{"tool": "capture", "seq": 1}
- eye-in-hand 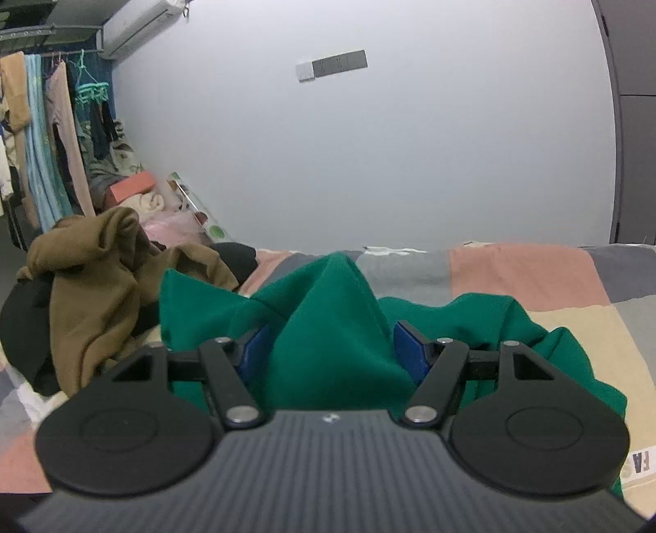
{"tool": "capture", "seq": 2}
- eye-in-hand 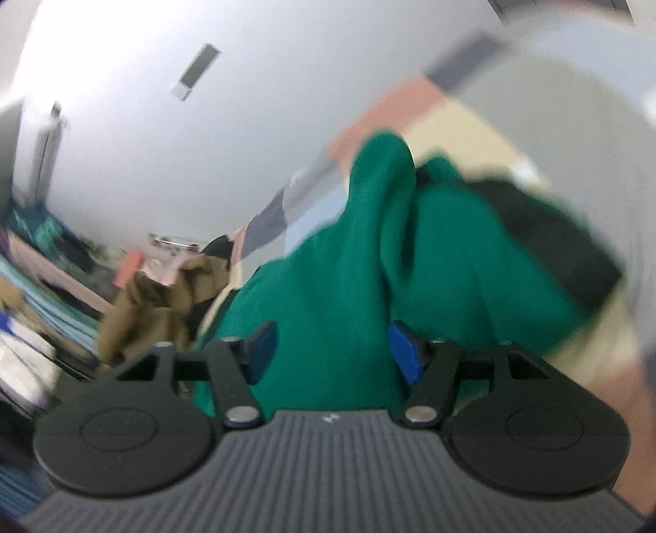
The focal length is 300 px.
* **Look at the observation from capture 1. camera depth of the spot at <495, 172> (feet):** 4
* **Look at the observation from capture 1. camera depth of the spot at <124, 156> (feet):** 5
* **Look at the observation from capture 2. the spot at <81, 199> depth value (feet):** 5
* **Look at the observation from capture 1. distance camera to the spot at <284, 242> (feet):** 6
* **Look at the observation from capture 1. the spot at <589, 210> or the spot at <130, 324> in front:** spot at <130, 324>
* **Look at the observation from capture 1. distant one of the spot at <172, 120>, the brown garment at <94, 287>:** spot at <172, 120>
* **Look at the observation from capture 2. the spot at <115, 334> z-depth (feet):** 2
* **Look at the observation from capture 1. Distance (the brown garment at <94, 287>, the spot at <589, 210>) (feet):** 6
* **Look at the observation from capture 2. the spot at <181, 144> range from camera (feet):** 5
